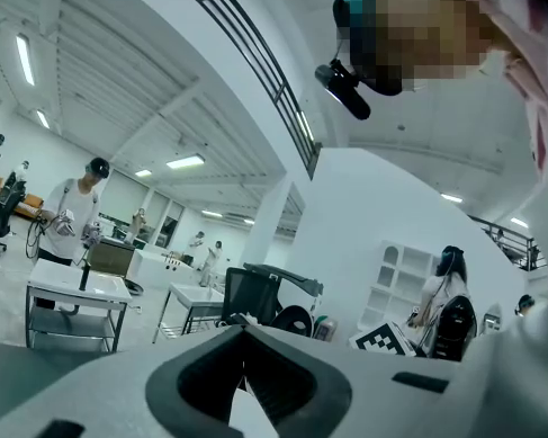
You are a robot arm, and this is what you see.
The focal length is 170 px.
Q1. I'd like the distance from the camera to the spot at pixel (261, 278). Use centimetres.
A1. 128.3 cm

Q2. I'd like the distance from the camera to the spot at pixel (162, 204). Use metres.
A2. 4.379 m

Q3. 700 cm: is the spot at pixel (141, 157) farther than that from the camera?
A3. no

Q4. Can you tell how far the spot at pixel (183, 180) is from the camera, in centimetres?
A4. 429.6 cm

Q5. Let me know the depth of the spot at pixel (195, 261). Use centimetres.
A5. 456.1 cm

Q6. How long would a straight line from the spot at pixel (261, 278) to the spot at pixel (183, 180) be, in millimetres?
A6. 4163 mm

